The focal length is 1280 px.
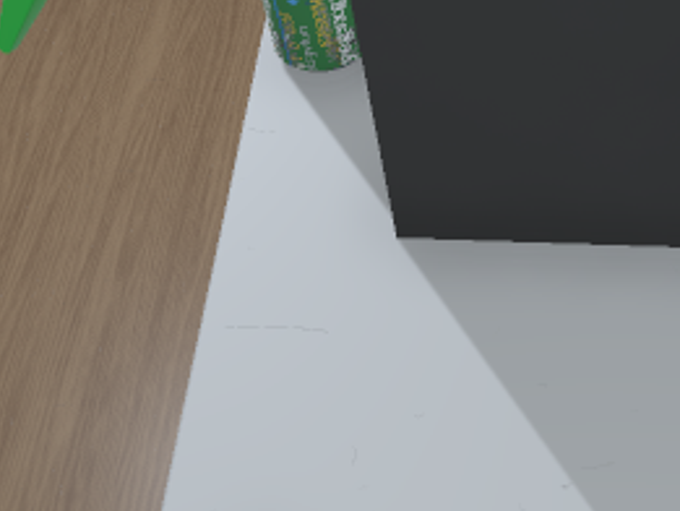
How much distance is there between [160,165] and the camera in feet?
6.983

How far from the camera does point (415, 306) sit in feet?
2.119

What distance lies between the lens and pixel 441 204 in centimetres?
65.5

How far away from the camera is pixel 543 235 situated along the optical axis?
2.155 feet

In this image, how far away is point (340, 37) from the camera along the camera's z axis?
0.765 m

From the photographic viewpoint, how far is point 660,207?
2.051ft

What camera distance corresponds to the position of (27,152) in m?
2.210
